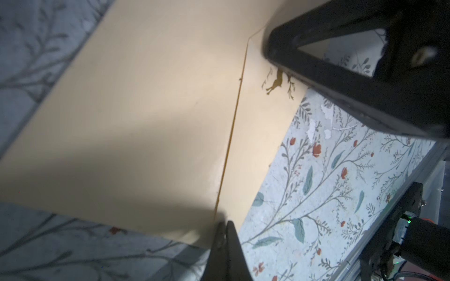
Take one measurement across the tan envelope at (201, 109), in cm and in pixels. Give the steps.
True size ≈ 11.9 cm
Edge pixels: (61, 77), (287, 129)
Size in the image = √((287 − 61)² + (129 − 77)²) = 232 px
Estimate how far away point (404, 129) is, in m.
0.064
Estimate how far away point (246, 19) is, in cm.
8.6
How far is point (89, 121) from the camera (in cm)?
6.1
